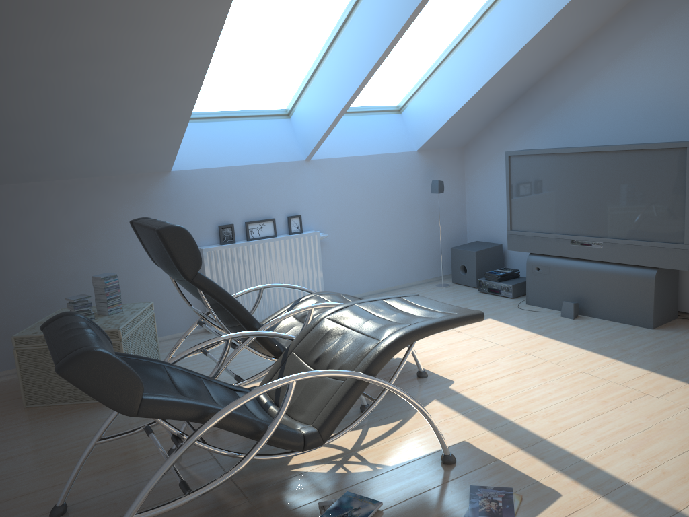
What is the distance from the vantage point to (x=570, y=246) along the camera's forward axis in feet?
17.2

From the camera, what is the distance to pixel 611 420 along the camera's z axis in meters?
3.29

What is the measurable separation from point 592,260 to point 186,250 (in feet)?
11.7

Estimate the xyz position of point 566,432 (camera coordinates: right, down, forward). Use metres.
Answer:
(1.19, 0.93, 3.20)

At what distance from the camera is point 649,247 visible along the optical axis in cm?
467

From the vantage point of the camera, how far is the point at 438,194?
6477 millimetres

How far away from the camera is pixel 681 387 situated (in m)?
3.64

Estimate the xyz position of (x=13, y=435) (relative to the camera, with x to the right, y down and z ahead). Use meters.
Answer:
(-2.03, 1.09, 3.66)

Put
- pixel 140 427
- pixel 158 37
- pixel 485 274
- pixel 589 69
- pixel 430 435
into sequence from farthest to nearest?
1. pixel 485 274
2. pixel 589 69
3. pixel 158 37
4. pixel 430 435
5. pixel 140 427

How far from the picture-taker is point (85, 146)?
14.7ft

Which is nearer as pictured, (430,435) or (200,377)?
(200,377)

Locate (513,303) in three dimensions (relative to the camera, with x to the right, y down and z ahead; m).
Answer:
(1.63, 0.43, 5.76)

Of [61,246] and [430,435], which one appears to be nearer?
[430,435]

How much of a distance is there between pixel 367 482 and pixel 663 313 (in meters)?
3.19

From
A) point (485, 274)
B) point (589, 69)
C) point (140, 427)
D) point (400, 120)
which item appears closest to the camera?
point (140, 427)

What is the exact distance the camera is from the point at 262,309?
573cm

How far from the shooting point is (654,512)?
248cm

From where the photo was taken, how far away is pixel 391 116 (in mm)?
6660

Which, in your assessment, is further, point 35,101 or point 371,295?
point 371,295

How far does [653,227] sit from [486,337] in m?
1.54

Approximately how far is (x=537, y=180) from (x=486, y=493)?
3466 mm

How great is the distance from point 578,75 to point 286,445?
14.9ft

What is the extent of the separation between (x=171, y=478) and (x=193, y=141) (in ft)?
10.9
